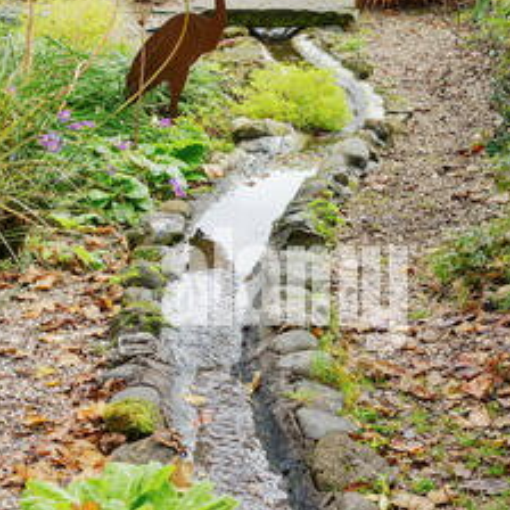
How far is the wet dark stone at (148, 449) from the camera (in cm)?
298.4
